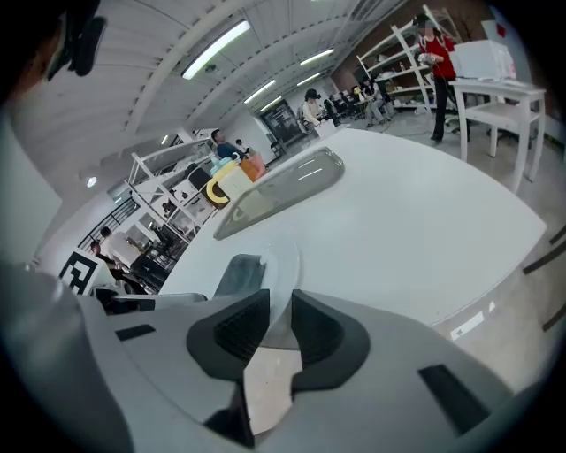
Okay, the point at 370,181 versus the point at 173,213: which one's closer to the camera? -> the point at 370,181
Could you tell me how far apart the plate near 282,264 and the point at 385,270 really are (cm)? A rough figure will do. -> about 10 centimeters
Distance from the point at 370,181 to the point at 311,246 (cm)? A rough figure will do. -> about 12 centimeters
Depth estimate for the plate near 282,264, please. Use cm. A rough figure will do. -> about 14 centimeters
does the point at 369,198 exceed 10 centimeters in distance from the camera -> yes
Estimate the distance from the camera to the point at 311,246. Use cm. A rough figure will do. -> about 15 centimeters
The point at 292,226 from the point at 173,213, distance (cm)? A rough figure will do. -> about 213 centimeters
